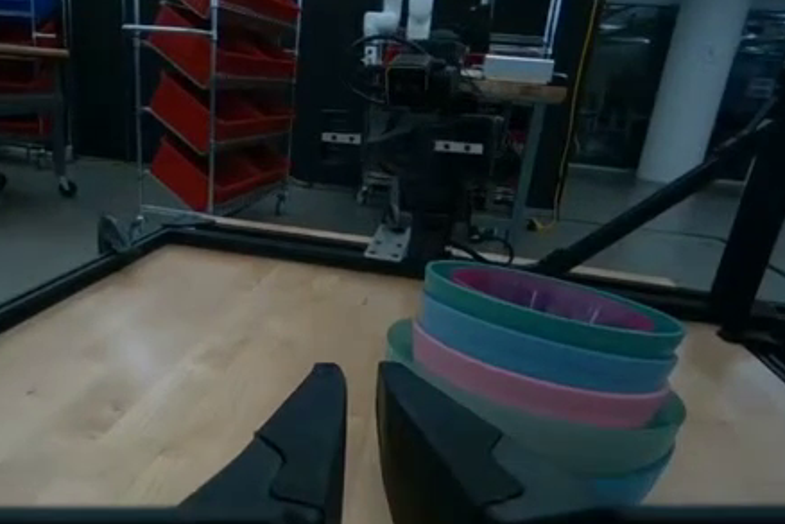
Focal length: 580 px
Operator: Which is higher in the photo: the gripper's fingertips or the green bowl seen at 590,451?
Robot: The gripper's fingertips are higher in the photo.
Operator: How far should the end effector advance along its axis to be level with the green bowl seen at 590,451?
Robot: 14.6 cm along the approach axis.
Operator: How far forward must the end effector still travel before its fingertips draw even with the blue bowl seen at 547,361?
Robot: About 16.1 cm.
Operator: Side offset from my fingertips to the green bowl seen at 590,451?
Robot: Best guess: 12.7 cm right.
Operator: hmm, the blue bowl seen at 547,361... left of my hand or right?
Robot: Right, that's it.
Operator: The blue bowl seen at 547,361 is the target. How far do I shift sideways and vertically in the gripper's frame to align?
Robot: It's 10.5 cm right and 7.6 cm down.
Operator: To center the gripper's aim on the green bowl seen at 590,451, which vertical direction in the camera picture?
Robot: Move the hand down.
